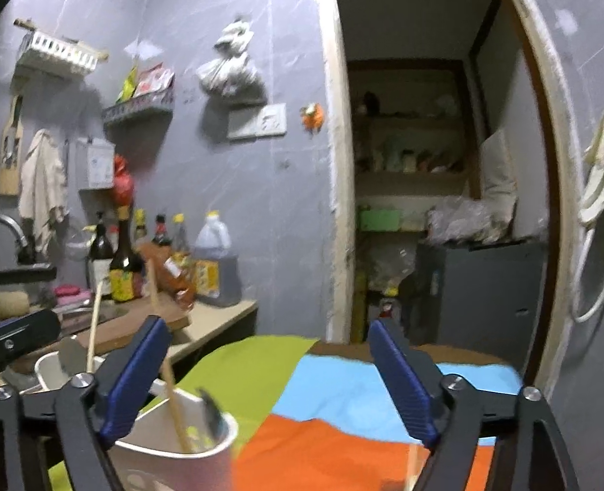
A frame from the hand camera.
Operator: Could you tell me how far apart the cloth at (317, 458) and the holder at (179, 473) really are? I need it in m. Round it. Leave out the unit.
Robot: 0.18
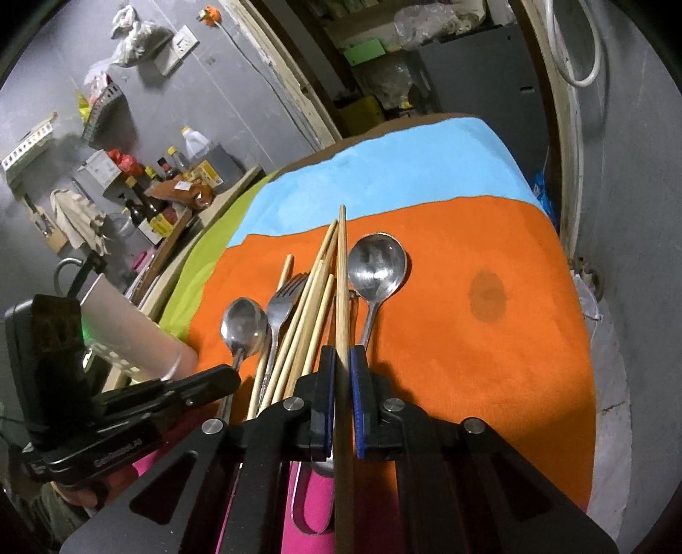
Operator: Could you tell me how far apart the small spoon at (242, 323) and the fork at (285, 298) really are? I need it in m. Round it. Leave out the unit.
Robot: 0.04
